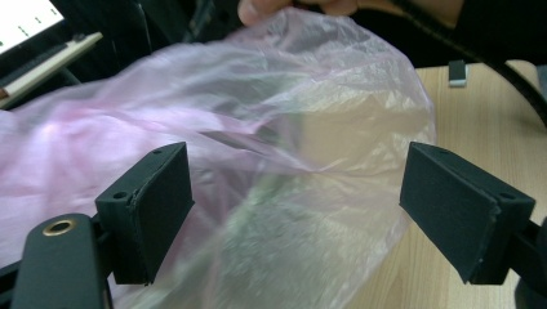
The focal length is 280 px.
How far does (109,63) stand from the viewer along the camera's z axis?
78.20 inches

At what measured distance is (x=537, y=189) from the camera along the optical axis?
0.879ft

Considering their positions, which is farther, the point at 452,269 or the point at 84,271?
the point at 452,269

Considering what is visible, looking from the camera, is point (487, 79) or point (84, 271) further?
point (487, 79)

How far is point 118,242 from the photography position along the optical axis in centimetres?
6.7

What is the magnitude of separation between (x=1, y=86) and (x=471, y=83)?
1.774 metres

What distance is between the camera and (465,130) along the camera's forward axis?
0.342 metres

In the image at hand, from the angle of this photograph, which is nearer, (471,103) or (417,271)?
(417,271)

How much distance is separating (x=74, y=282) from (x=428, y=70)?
504mm

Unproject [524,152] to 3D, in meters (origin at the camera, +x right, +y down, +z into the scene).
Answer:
(0.269, -0.002, 0.297)

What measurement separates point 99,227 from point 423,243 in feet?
0.941

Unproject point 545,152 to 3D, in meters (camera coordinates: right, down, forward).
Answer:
(0.283, -0.002, 0.289)

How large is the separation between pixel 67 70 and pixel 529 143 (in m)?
2.064

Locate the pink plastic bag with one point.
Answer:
[258, 160]

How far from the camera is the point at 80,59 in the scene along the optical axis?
1.852m

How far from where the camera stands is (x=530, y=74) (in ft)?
1.170

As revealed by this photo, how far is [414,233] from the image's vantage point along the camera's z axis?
28.1cm

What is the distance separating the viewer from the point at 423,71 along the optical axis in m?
0.440
